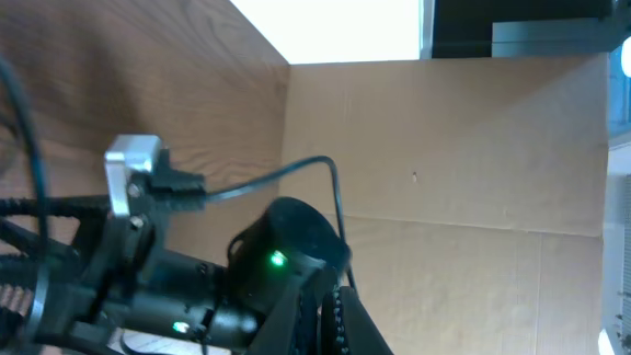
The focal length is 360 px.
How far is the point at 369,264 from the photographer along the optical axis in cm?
91.9

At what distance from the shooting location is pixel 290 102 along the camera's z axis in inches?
39.99

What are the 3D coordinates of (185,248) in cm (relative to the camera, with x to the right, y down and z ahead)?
(-22.3, 12.2, 61.4)

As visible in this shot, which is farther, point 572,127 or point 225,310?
point 572,127

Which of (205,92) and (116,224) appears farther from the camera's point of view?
(205,92)

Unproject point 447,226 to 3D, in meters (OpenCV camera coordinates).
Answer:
(0.324, 0.120, 0.868)

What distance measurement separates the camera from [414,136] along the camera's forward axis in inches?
35.66

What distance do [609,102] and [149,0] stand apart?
0.945 m

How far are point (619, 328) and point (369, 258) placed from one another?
3.194 metres

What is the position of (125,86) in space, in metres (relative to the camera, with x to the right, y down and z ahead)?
(-0.249, -0.120, 0.468)

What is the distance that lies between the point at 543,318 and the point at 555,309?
0.033 metres

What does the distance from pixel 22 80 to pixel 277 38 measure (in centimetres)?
61.2

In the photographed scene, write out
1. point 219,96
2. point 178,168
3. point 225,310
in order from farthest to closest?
point 219,96
point 178,168
point 225,310

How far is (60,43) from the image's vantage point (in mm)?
382

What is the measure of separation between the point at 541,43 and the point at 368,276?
2.298 ft

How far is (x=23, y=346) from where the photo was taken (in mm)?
187

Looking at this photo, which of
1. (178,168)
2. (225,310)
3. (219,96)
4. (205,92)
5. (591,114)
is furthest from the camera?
(591,114)

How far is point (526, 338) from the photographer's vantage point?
0.797 metres

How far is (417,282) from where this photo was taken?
0.879 meters

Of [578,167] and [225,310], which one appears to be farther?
[578,167]

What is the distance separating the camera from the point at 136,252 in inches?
8.68

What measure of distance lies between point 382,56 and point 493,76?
0.281m

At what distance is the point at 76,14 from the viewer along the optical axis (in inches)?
15.57
